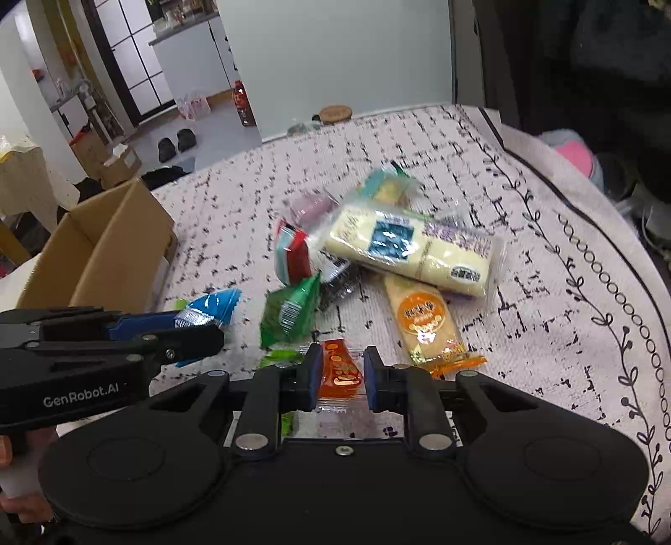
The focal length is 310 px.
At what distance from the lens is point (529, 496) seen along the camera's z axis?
1.40 inches

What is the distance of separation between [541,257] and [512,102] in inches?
7.56

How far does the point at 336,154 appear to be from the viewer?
358 millimetres

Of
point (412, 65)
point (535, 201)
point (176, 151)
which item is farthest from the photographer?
point (176, 151)

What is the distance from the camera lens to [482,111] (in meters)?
0.367

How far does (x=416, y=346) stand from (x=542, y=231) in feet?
0.509

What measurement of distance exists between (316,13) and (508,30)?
41.49 inches

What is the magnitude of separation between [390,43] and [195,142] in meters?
1.263

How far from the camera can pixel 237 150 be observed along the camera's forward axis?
1.442 meters

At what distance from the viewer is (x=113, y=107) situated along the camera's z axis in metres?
2.116

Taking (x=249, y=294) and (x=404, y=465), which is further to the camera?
(x=249, y=294)

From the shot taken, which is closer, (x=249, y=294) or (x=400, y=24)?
(x=249, y=294)

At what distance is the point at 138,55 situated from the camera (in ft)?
6.143

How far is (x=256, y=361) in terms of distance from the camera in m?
0.226

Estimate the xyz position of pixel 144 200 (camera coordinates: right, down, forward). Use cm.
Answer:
(-20.9, -8.0, 27.4)

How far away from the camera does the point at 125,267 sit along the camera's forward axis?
240 millimetres

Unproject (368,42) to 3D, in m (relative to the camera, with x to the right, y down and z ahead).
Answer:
(0.101, -0.961, 1.027)
